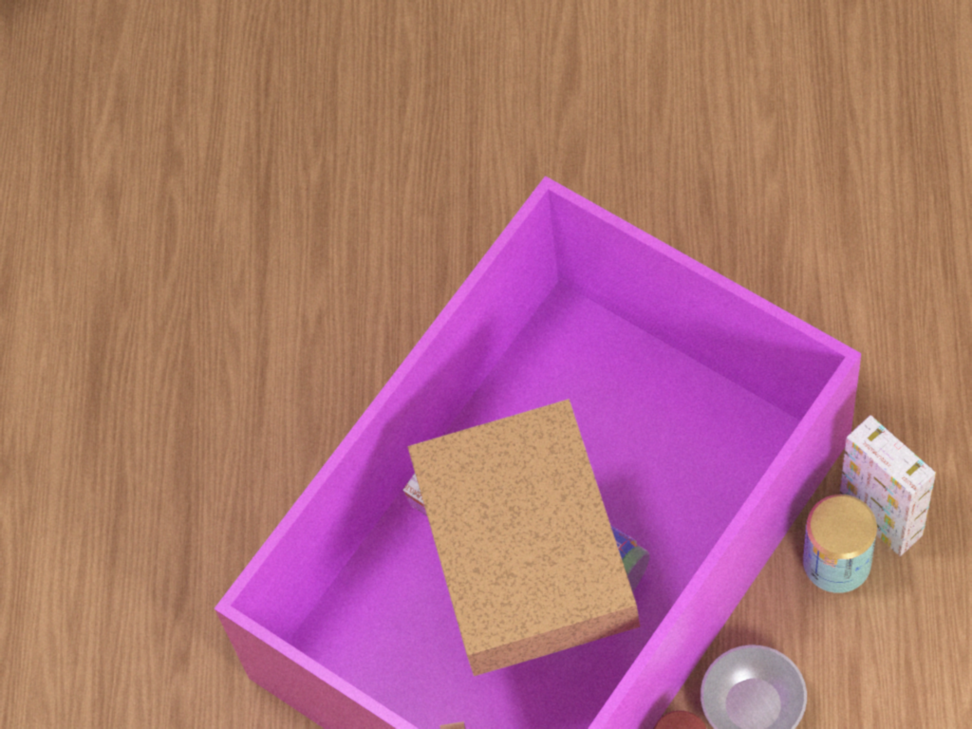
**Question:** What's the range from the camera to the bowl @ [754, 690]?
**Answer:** About 2.74 m.

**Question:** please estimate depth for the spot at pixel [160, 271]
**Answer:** About 3.02 m.

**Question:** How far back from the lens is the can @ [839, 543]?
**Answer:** About 2.69 m.

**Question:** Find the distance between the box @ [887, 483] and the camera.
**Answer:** About 2.67 m.

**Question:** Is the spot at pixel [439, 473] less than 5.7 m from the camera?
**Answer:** Yes.

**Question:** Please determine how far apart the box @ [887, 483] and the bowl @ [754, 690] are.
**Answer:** About 0.27 m.

